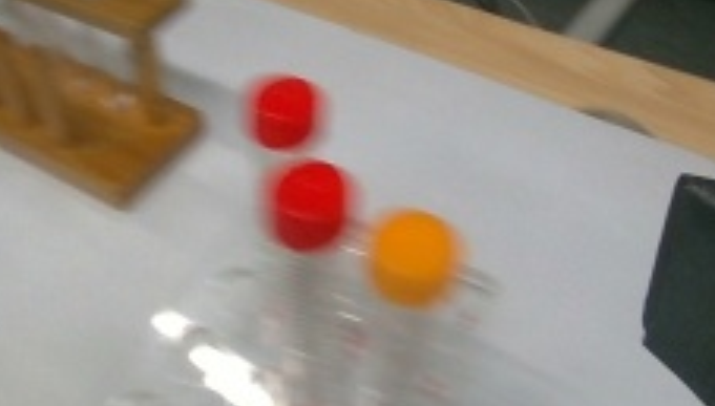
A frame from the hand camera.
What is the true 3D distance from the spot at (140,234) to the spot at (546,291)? approximately 17.7 centimetres
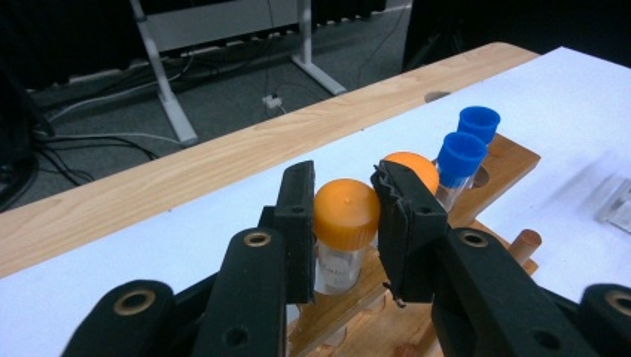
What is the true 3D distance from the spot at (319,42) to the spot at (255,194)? approximately 199.9 centimetres
